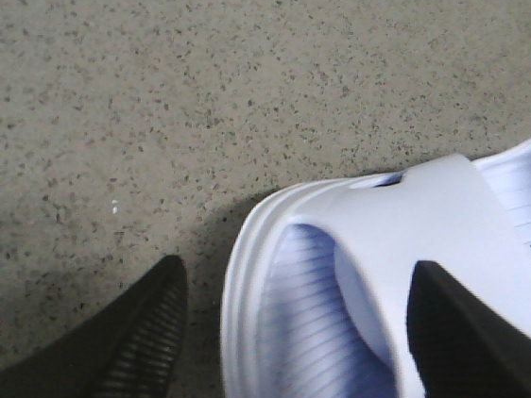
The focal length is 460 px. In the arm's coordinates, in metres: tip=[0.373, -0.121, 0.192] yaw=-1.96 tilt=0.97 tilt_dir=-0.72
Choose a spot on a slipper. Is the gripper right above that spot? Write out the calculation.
Slipper: at (328, 252)
Where the gripper would land: (236, 324)
Gap right in the picture ≈ 0.032 m
Gap up in the picture ≈ 0.028 m
Picture right, in the arm's axes = (cos(yaw), sin(yaw)) = (cos(-1.96), sin(-1.96)) = (-0.379, -0.925)
Picture up, in the arm's axes = (-sin(yaw), cos(yaw)) = (0.925, -0.379)
Move = gap right * picture right + gap up * picture up = 0.032 * (-0.379, -0.925) + 0.028 * (0.925, -0.379) = (0.014, -0.040) m
Target = tip + move = (0.373, -0.121) + (0.014, -0.040) = (0.387, -0.161) m
Distance to move = sqrt(0.014^2 + (-0.040)^2) = 0.042 m
Lined up (within 0.02 m)? 0.042 >= 0.02, so no
